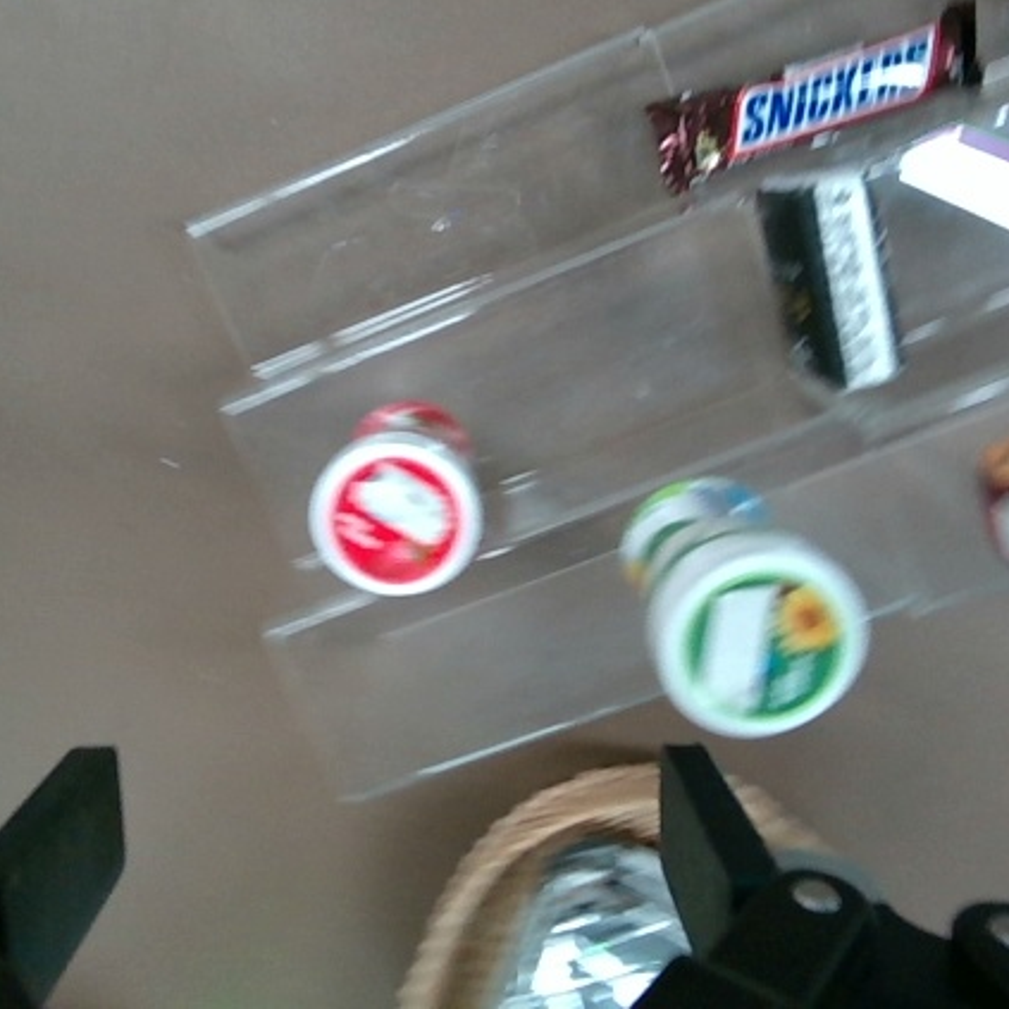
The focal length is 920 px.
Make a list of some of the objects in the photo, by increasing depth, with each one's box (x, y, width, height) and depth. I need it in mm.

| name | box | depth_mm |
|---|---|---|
| white green lidded jar | [620, 479, 248, 258] | 247 |
| white green lidded jar | [308, 401, 176, 195] | 310 |
| black small box | [756, 172, 146, 219] | 316 |
| Snickers candy bar | [646, 2, 334, 191] | 405 |
| wicker basket | [398, 763, 427, 246] | 494 |

